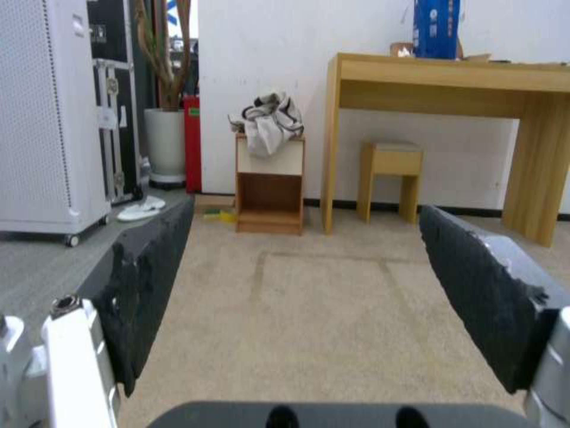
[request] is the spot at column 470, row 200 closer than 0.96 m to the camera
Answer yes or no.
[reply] no
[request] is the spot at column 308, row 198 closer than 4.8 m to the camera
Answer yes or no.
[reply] yes
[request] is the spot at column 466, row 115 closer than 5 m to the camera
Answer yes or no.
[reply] yes
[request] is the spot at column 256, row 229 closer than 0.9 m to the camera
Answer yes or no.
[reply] no
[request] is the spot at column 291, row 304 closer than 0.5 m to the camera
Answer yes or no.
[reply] no
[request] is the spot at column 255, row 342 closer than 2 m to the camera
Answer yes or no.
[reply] yes
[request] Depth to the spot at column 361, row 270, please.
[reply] 1.41 m
